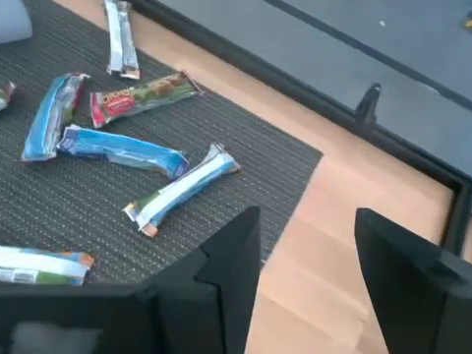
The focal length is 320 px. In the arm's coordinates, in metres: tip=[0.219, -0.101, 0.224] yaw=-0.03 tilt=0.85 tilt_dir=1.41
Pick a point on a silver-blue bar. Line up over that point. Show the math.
Silver-blue bar: pixel (183, 187)
Going straight down, the gripper lands at: (249, 305)
Gap right in the picture: about -0.078 m
Gap up in the picture: about 0.115 m
Picture right, in the arm's axes = (cos(yaw), sin(yaw)) = (cos(-0.03), sin(-0.03)) = (1.000, -0.030)
Picture up, in the arm's axes = (-sin(yaw), cos(yaw)) = (0.030, 1.000)
Move = gap right * picture right + gap up * picture up = -0.078 * (1.000, -0.030) + 0.115 * (0.030, 1.000) = (-0.075, 0.117) m
New position = tip + move = (0.219, -0.101) + (-0.075, 0.117) = (0.144, 0.016) m
Distance to move = sqrt((-0.075)^2 + 0.117^2) = 0.139 m
Already lined up (within 0.02 m)? 0.139 >= 0.02, so no
